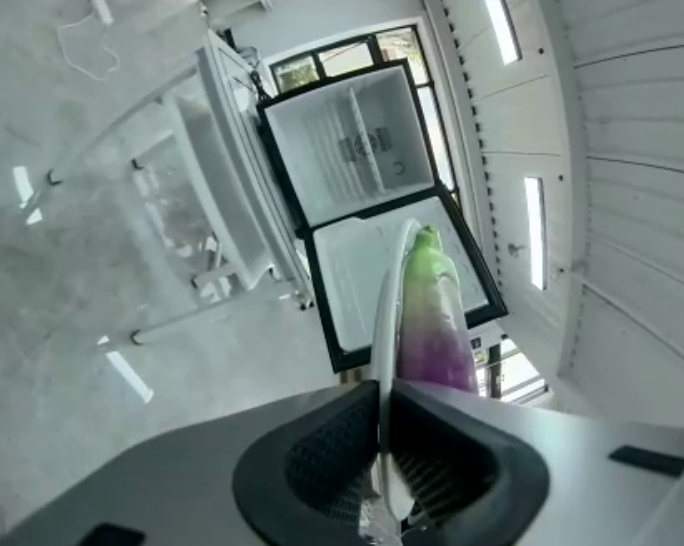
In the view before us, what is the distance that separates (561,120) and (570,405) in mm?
3394

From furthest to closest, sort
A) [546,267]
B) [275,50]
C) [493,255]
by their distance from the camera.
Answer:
[493,255]
[275,50]
[546,267]

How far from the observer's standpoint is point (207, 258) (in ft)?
4.873

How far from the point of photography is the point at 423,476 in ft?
0.261

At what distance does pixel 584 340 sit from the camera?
6.679 ft

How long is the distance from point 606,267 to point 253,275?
9.027 ft

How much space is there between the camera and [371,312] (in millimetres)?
623

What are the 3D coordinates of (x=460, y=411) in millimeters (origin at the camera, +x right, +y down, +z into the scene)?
(37, 46, 71)

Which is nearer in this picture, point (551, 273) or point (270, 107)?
point (270, 107)

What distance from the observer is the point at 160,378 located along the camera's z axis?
114.7 cm

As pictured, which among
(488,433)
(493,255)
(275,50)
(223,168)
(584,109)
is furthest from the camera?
(493,255)

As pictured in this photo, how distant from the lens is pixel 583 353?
209.9 cm

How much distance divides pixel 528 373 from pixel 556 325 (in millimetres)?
1437

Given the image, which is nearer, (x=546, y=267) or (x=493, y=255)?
(x=546, y=267)

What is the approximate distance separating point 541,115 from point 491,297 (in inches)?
96.70

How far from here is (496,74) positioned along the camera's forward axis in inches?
79.35

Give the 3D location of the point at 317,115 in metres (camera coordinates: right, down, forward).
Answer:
(-0.105, -0.577, 0.835)

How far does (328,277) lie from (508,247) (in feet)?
11.702

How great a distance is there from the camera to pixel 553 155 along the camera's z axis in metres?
1.769

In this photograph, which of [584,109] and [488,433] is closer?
[488,433]

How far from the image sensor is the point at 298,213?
2.609 ft

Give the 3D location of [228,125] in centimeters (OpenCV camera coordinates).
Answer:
(-30.2, -37.3, 57.4)

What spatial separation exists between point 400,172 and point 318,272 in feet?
1.770
